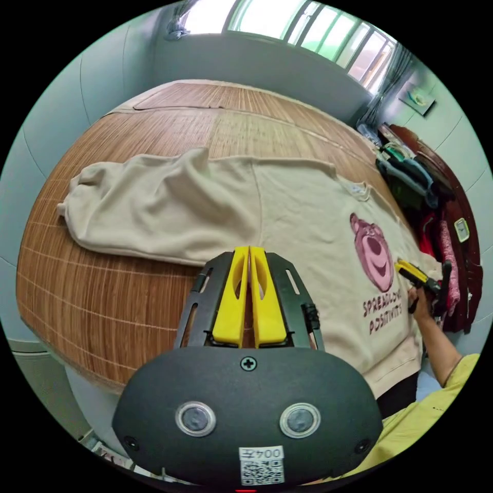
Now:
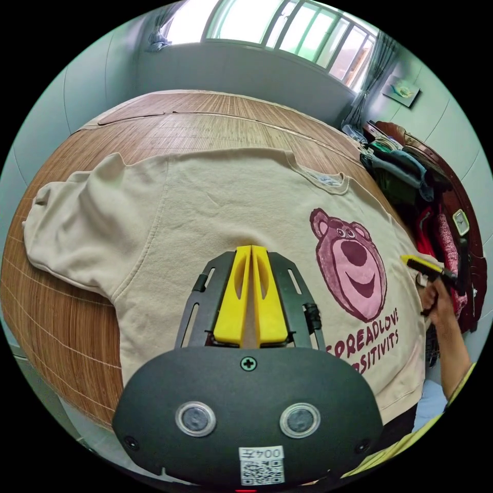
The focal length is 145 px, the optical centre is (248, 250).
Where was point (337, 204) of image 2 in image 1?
[363, 209]
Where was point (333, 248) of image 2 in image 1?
[362, 241]
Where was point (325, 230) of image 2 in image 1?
[358, 229]
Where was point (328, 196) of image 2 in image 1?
[357, 202]
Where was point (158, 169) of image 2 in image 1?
[244, 169]
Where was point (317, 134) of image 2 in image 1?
[340, 139]
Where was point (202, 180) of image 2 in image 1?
[283, 185]
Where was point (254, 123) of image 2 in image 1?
[293, 128]
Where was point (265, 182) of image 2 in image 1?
[321, 191]
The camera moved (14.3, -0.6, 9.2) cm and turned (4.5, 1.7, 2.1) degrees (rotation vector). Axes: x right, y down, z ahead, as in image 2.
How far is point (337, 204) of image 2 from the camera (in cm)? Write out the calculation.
Match in image 1: (363, 209)
Lens distortion: too large to triangulate
Depth: about 30.7 cm
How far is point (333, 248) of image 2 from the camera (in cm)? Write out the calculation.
Match in image 1: (362, 241)
Lens distortion: too large to triangulate
Depth: about 23.6 cm
